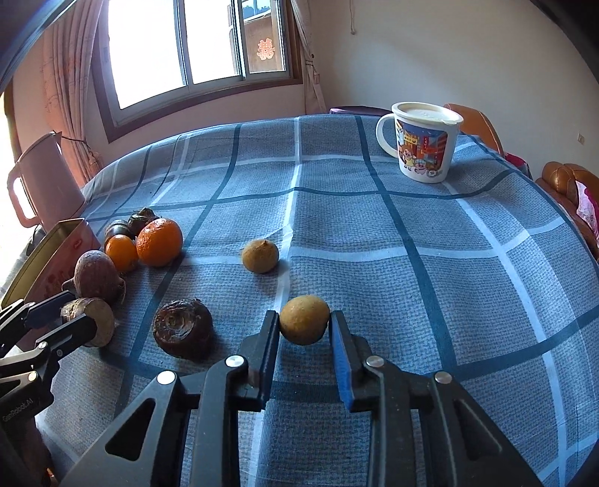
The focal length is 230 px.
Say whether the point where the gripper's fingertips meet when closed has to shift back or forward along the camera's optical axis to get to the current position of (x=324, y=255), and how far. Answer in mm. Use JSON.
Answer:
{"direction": "forward", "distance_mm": 49}

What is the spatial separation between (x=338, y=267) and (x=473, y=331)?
0.367 feet

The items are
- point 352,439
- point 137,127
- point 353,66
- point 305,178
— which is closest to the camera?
point 352,439

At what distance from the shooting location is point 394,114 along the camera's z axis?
0.242 m

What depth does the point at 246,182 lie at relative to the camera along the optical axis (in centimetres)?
29.1

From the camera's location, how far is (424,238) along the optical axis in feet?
0.620

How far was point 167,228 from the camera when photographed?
0.578 ft

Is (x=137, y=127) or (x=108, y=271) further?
(x=137, y=127)

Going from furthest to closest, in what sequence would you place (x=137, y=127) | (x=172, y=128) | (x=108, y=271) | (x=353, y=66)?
(x=353, y=66)
(x=172, y=128)
(x=137, y=127)
(x=108, y=271)

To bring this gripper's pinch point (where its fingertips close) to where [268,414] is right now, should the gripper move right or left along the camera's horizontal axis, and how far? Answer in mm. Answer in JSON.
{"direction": "left", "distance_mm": 17}

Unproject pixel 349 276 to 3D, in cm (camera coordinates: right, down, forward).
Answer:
(3.4, 1.4, 16.4)

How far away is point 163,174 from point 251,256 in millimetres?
320

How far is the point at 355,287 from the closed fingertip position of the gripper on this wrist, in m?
0.047

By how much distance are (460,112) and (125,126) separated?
178.3 centimetres

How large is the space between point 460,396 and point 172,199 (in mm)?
357

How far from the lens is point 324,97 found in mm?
2062

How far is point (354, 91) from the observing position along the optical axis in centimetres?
188.4

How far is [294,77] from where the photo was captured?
172.3cm

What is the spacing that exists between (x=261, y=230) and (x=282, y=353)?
0.125 metres

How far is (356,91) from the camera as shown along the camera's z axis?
187.1 cm

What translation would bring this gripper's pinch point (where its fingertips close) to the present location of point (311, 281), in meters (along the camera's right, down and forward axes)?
(0.005, -0.020, 0.031)

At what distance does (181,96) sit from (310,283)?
5.111 ft

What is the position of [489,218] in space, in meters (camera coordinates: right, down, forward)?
(0.208, -0.043, 0.188)

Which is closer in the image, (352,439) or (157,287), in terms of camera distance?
(352,439)

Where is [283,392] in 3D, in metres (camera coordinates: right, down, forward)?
(-0.009, 0.069, 0.103)

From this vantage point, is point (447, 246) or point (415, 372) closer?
point (415, 372)

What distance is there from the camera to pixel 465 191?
0.238 m
